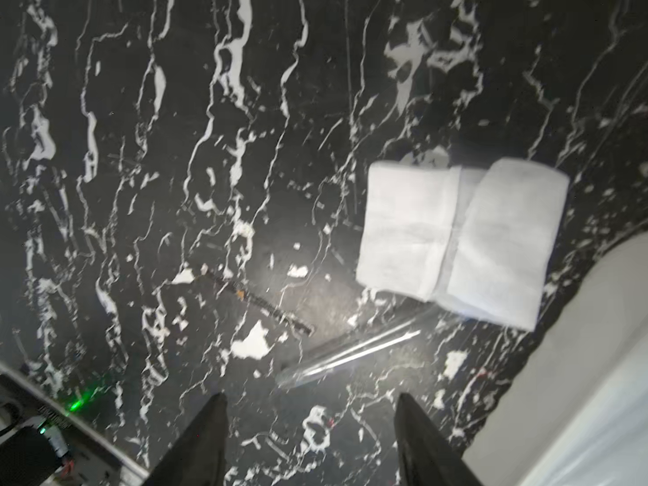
Estimate how far the wipe at pixel (461, 241) sits to the left or right of the gripper tips. I need it in inches. Number only. Count left as positive. -> -3.1
what is distance of the wipe at pixel (461, 241) to the camera
I need it in inches. Number only. -> 6.3
On the wrist camera, does the arm need to shift up or down to be pointed dead at the wipe at pixel (461, 241)? -> up
